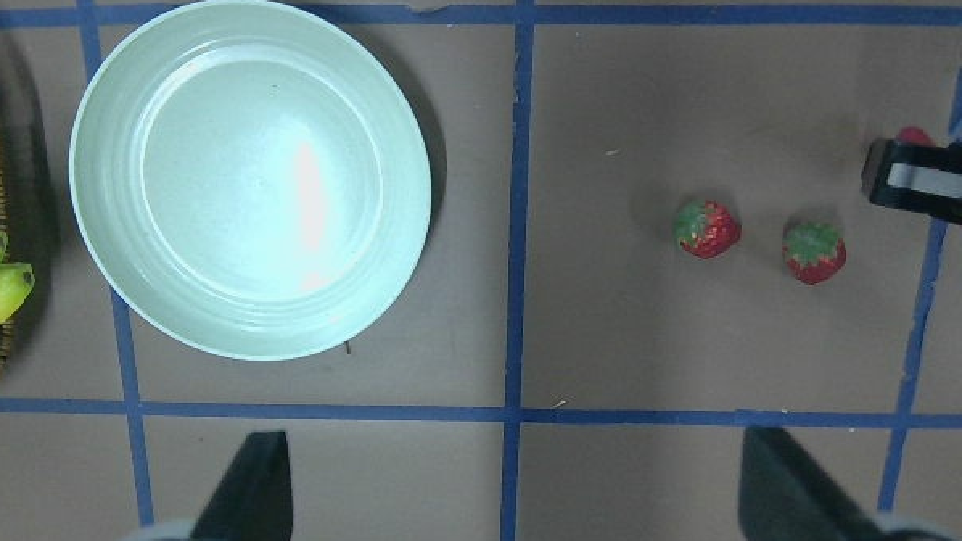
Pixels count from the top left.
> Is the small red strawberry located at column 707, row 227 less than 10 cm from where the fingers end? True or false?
False
